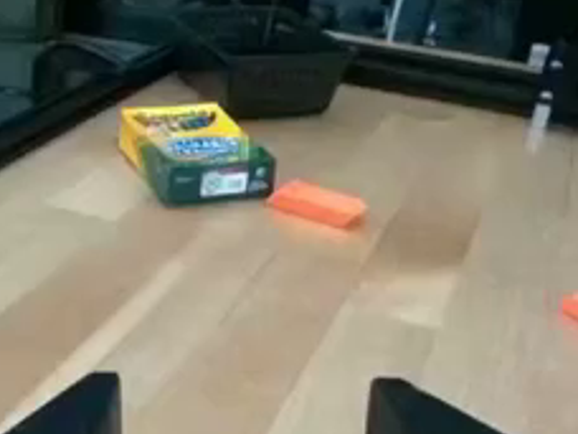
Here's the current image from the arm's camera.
Query: depth from camera for point (204, 100)
Result: 678 mm
Query: Given 350 mm, is point (310, 36) nearer the camera than that?
Result: No
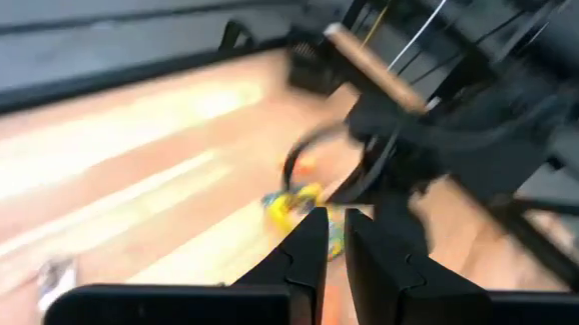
Query: depth from camera for point (244, 15)
Result: 2427 mm
Query: Given 900 mm, is point (194, 187) nearer the camera than that?
Result: Yes
